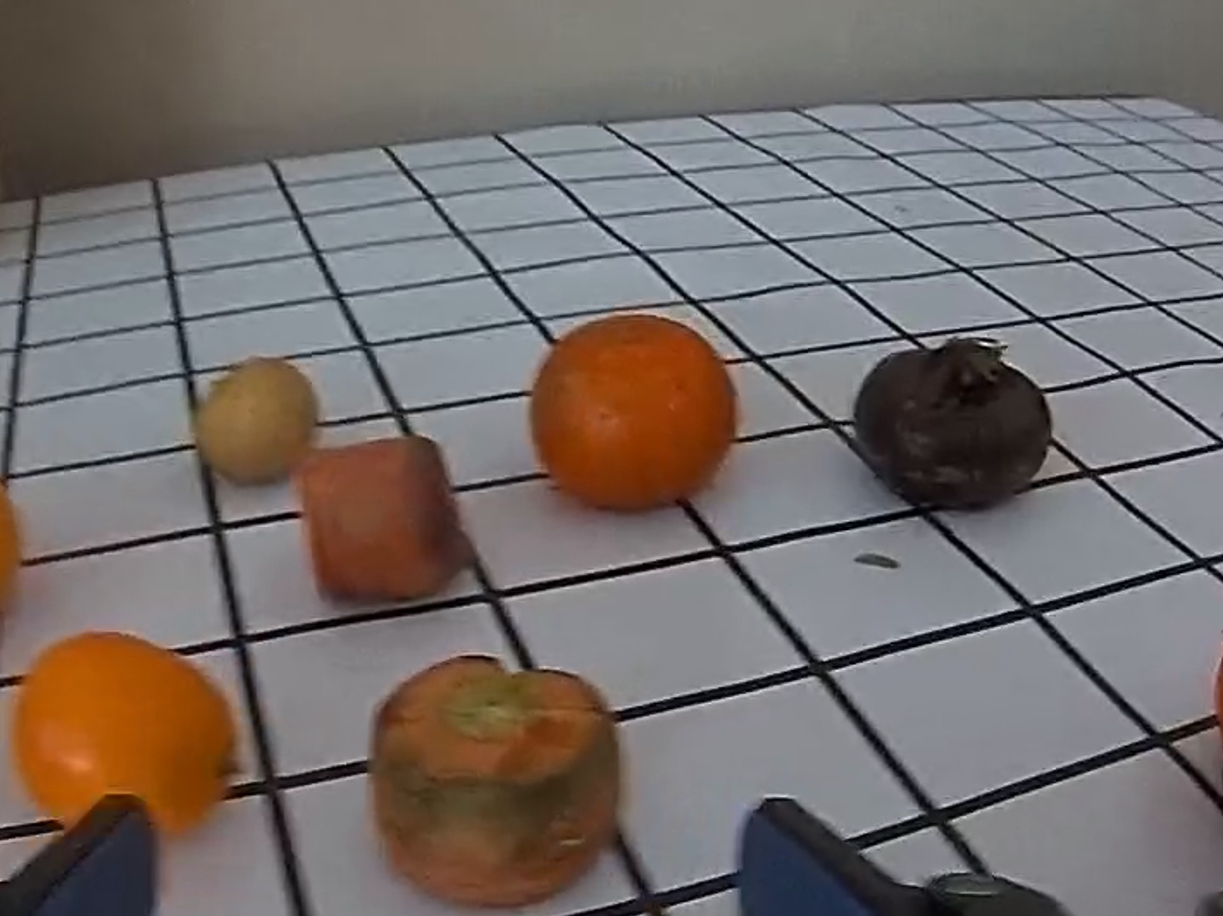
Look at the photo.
How much is the width of the carrot stub?
3.4cm
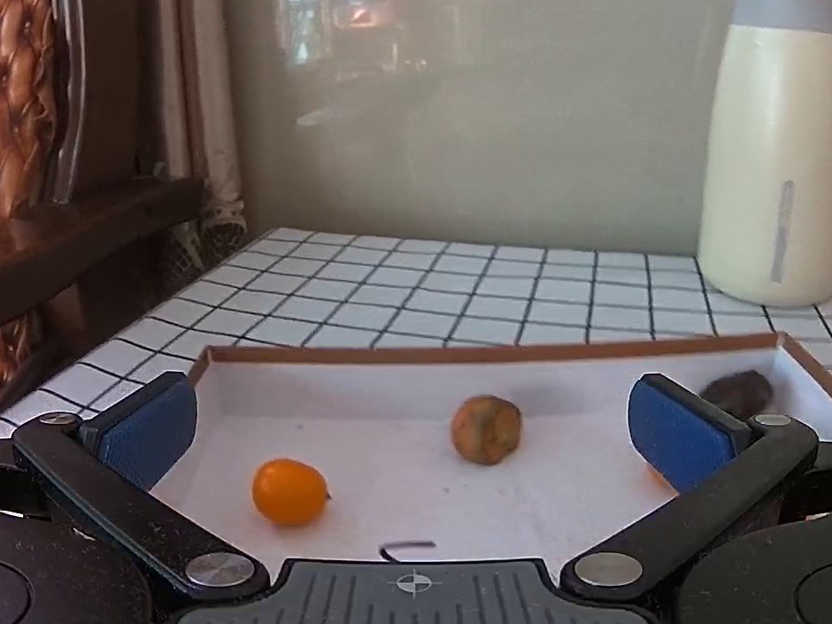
How much is the width of the brownish mottled fruit near (484, 428)?
3.6cm
